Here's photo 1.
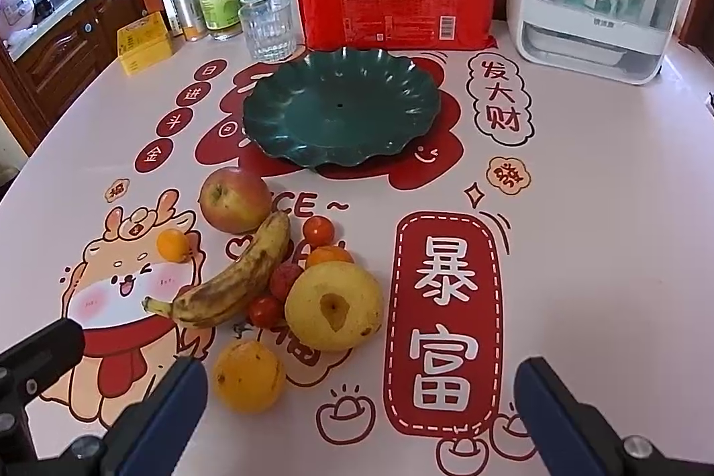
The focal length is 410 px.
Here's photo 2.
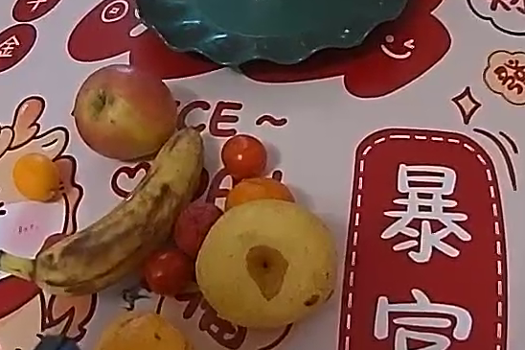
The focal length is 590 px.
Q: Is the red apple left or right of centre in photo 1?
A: left
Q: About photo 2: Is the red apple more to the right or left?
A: left
